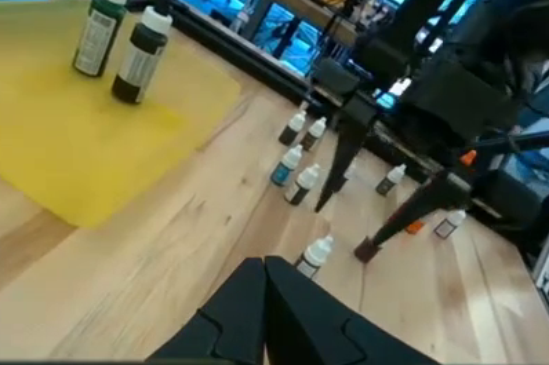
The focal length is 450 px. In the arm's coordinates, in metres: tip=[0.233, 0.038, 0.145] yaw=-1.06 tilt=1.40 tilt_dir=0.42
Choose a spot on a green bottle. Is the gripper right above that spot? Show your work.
Green bottle: pixel (106, 11)
Going straight down, the gripper lands: below the picture
Gap right in the picture ≈ -0.114 m
Gap up in the picture ≈ 0.385 m
Picture right, in the arm's axes = (cos(yaw), sin(yaw)) = (cos(-1.06), sin(-1.06)) = (0.489, -0.872)
Picture up, in the arm's axes = (-sin(yaw), cos(yaw)) = (0.872, 0.489)
Move = gap right × picture right + gap up × picture up = -0.114 × (0.489, -0.872) + 0.385 × (0.872, 0.489) = (0.280, 0.288) m
Goal = tip + move = (0.233, 0.038) + (0.280, 0.288) = (0.513, 0.326) m
Distance to move = √(0.280² + 0.288²) = 0.402 m
Lined up (within 0.02 m)? 0.402 ≥ 0.02, so no
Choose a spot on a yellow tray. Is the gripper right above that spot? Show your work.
Yellow tray: pixel (64, 149)
Going straight down, the gripper lands: below the picture
Gap right in the picture ≈ -0.077 m
Gap up in the picture ≈ 0.171 m
Picture right, in the arm's axes = (cos(yaw), sin(yaw)) = (cos(-1.06), sin(-1.06)) = (0.489, -0.872)
Picture up, in the arm's axes = (-sin(yaw), cos(yaw)) = (0.872, 0.489)
Move = gap right × picture right + gap up × picture up = -0.077 × (0.489, -0.872) + 0.171 × (0.872, 0.489) = (0.111, 0.151) m
Goal = tip + move = (0.233, 0.038) + (0.111, 0.151) = (0.344, 0.189) m
Distance to move = √(0.111² + 0.151²) = 0.187 m
Lined up (within 0.02 m)? 0.187 ≥ 0.02, so no
